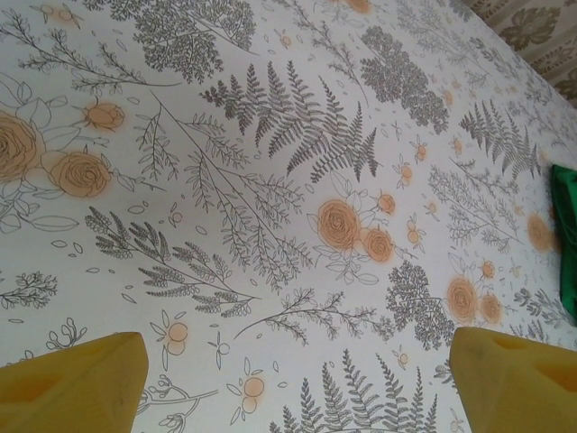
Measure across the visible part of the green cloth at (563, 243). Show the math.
True span ~ 17.0 cm
Endpoints: (563, 168), (563, 305)
Span in pixels = 305 - 168 = 137 px
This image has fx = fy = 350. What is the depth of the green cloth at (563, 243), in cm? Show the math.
Distance from the camera = focal length * true span / span in pixels = 350 * 17.0 / 137 = 43.4 cm
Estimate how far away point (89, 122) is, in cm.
20.3
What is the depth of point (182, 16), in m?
0.25
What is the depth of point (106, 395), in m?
0.08
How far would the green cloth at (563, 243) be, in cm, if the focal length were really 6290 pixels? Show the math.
Distance from the camera = focal length * true span / span in pixels = 6290 * 17.0 / 137 = 780.5 cm
